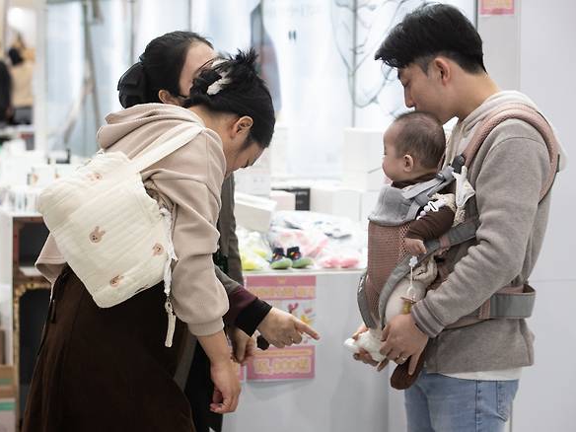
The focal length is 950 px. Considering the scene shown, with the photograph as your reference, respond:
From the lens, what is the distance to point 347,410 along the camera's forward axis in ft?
11.3

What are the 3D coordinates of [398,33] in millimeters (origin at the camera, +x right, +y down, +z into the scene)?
(257, -423, 2188)

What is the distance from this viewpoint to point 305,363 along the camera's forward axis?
3.35 metres

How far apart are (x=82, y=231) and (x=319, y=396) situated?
71.8 inches

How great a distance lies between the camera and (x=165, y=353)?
188cm

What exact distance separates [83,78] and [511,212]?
608 centimetres

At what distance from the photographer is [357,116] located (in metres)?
5.01

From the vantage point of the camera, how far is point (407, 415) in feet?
7.58

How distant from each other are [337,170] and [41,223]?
5.71 feet

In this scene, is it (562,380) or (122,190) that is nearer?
(122,190)

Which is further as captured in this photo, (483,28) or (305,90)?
(305,90)

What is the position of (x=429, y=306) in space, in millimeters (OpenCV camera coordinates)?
(308, 196, 2055)

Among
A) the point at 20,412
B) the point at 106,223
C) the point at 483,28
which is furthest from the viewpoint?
the point at 20,412

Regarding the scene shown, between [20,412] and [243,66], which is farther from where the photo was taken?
[20,412]

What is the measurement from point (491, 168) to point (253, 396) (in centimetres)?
159

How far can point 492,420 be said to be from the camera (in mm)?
2099

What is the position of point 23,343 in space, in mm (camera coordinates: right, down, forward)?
(-1313, 633, 4700)

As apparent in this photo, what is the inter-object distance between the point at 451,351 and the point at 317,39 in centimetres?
328

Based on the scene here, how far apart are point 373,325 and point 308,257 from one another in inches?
43.0

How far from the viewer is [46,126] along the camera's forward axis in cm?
695

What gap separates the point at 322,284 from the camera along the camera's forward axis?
11.0 ft

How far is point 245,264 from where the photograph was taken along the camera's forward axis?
3280 mm

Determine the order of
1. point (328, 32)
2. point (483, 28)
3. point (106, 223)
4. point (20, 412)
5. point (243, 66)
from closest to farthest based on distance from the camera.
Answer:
point (106, 223)
point (243, 66)
point (483, 28)
point (20, 412)
point (328, 32)
